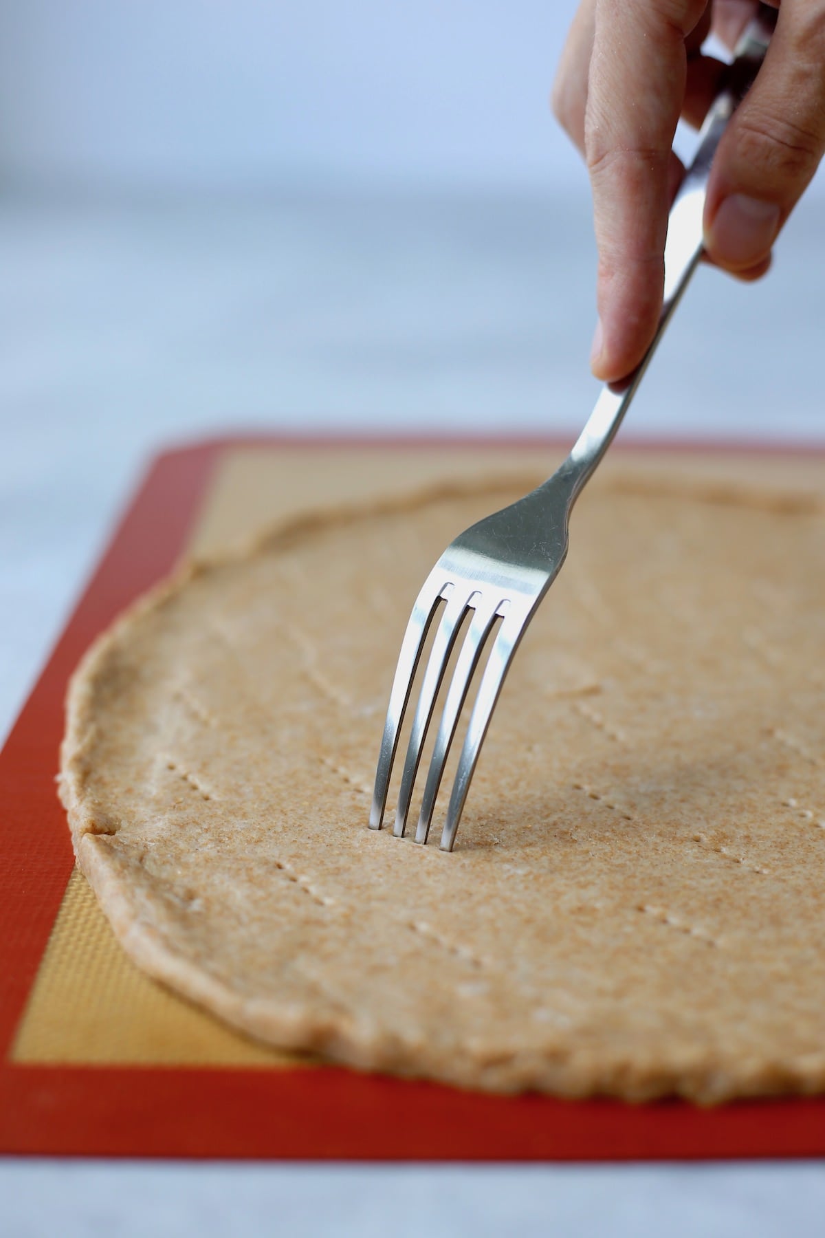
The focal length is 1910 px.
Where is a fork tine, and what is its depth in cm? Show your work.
Position in the image: (405, 687)
Edges: (370, 829), (434, 571)
Size in pixels = √((434 - 370)² + (829 - 571)²) = 266 px
Actual size ≈ 4.8 cm
Distance = focal length × actual size / size in pixels = 1910 × 4.8 / 266 = 34.5 cm
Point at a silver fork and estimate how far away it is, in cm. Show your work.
Position in the image: (524, 532)
Edges: (376, 823), (772, 18)
Size in pixels = √((772 - 376)² + (823 - 18)²) = 897 px
Actual size ≈ 16.3 cm
Distance = focal length × actual size / size in pixels = 1910 × 16.3 / 897 = 34.7 cm
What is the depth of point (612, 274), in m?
0.364
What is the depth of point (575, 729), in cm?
38.7
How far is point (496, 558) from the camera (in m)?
0.348
